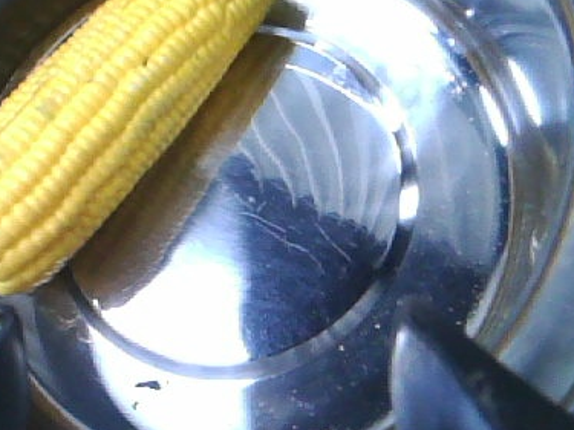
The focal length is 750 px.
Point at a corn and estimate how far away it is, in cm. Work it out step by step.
Location: (29, 185)
Edges: (58, 49), (164, 149)
Size in the image = sqrt((164 - 58)^2 + (149 - 49)^2) = 146 px
Real size ≈ 4.7 cm
Distance = focal length * real size / size in the image = 750 * 4.7 / 146 = 24.1 cm
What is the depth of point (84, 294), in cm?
27.4
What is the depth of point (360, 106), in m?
0.28
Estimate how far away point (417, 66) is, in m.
0.26
